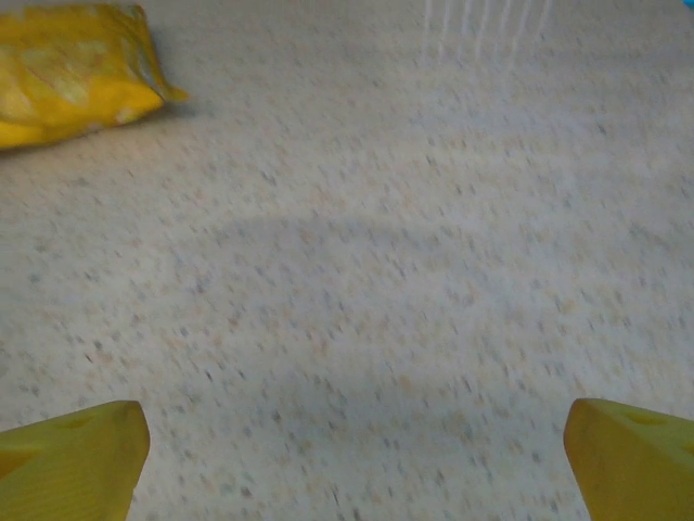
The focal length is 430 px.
How far should the end effector advance along its axis to be level with the snack packet seen at (71, 71)? A rough figure will do.
=> 7 inches
Which side of the fingers is the snack packet seen at (71, 71) on, and how far over? A rough figure will do.
=> 6 inches left
